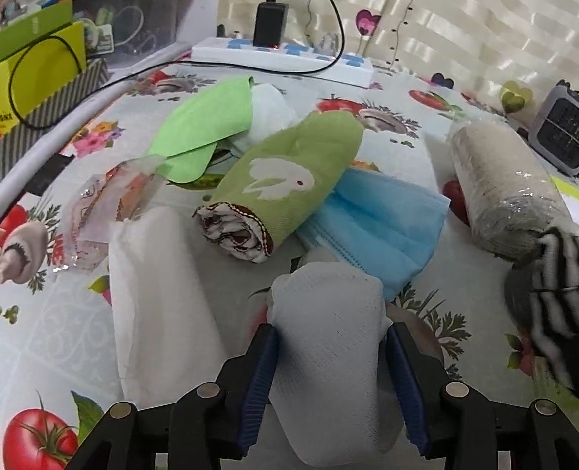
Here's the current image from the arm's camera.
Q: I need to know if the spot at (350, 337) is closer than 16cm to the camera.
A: yes
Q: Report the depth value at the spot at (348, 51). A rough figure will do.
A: Its depth is about 46cm.
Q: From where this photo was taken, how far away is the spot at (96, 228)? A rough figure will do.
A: Its depth is about 14cm.
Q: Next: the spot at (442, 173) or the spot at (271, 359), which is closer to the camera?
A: It looks like the spot at (271, 359) is nearer.
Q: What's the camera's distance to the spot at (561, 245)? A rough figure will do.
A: Maybe 7cm.
